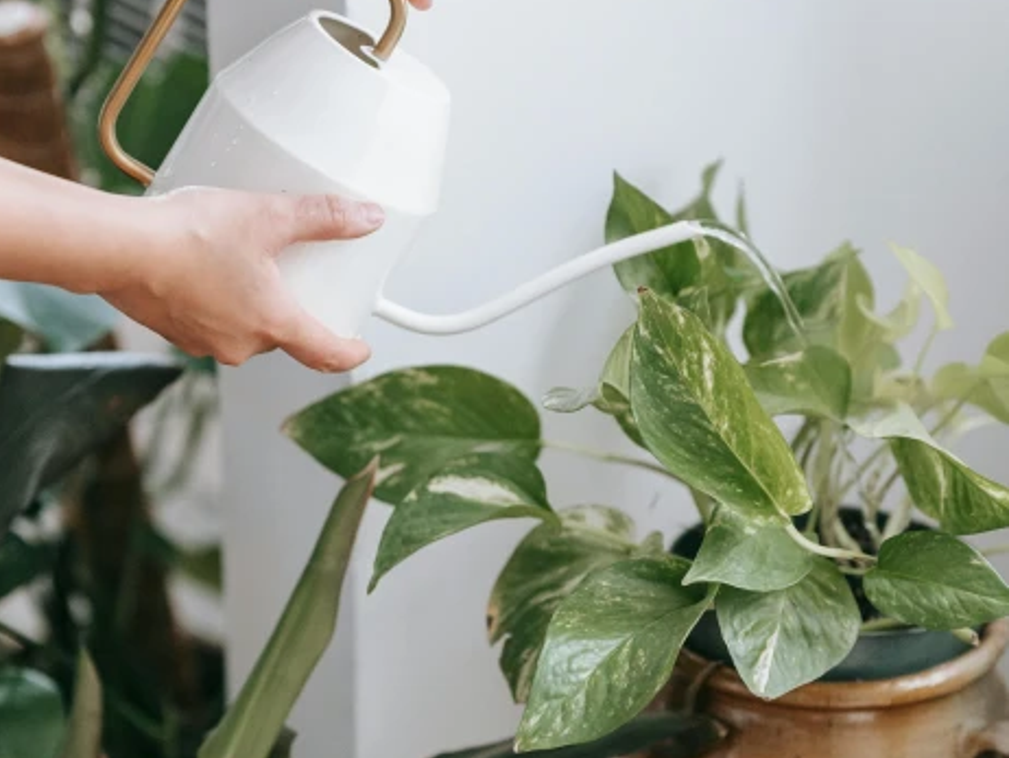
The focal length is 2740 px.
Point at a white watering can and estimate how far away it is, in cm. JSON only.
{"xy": [339, 149], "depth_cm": 119.5}
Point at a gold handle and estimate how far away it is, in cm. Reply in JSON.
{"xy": [169, 22], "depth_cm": 127.9}
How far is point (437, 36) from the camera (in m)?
1.521
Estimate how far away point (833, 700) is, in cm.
135.6
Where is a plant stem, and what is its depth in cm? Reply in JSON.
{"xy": [610, 457], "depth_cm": 146.4}
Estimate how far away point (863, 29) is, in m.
1.730
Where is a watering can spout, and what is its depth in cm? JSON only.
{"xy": [542, 280], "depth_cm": 131.8}
